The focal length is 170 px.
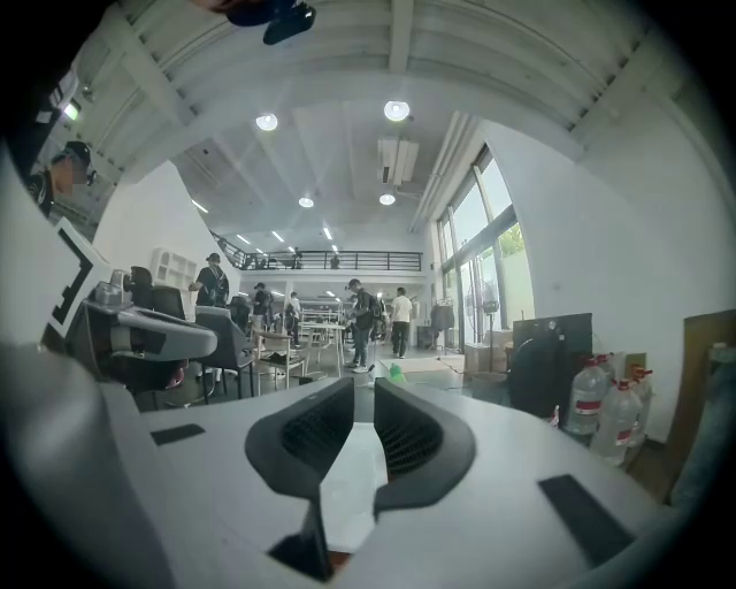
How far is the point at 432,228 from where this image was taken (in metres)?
5.39

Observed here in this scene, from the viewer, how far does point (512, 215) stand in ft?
7.17

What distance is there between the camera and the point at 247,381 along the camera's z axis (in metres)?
1.72

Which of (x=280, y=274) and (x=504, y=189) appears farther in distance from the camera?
(x=280, y=274)

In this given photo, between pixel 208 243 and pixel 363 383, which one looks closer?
pixel 363 383

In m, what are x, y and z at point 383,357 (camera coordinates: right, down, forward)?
(0.360, 1.478, 3.847)

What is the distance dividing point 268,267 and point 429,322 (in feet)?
21.74

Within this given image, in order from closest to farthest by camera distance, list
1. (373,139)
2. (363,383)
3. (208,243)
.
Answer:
(363,383), (208,243), (373,139)

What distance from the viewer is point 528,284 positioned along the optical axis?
2076 mm

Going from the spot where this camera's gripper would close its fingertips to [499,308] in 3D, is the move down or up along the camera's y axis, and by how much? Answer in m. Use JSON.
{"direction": "down", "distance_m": 0.234}

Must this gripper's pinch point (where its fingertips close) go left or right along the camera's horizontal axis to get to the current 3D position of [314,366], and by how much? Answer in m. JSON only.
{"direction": "left", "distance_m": 0.910}

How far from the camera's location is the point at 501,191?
2.40 meters

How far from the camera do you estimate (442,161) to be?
134.29 inches

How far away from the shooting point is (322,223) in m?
6.84

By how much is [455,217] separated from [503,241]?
6.550 ft

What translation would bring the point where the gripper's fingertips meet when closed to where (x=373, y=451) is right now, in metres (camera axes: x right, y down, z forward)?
(0.022, 0.380, 0.271)

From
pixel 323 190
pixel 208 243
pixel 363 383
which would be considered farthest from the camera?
pixel 323 190

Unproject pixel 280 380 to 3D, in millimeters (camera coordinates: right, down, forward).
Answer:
(-1124, 1119, 1956)

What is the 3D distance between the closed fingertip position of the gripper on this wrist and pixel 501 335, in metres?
2.88

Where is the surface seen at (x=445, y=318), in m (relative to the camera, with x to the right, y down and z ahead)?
(2.013, 0.652, 4.258)

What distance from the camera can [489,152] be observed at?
252.0cm

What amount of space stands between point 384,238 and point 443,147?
12.401 feet

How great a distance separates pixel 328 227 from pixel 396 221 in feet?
9.19

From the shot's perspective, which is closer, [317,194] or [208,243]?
[208,243]

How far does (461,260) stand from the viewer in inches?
158.01

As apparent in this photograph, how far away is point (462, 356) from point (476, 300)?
127.7 cm

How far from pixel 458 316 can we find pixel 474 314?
0.69 meters
